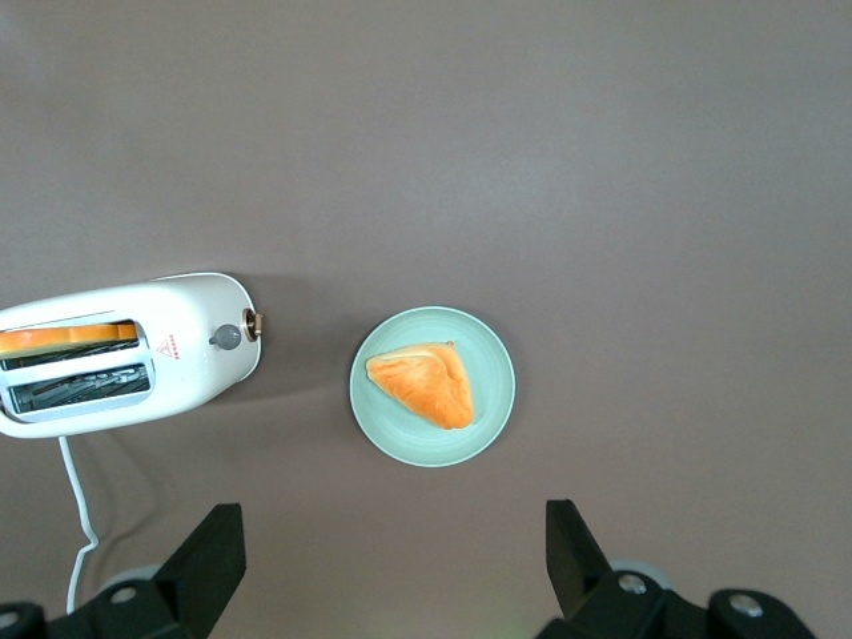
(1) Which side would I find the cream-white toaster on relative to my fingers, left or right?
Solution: left
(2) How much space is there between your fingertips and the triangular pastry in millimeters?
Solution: 445 mm
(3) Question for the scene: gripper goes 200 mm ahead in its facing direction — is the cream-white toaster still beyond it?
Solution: yes
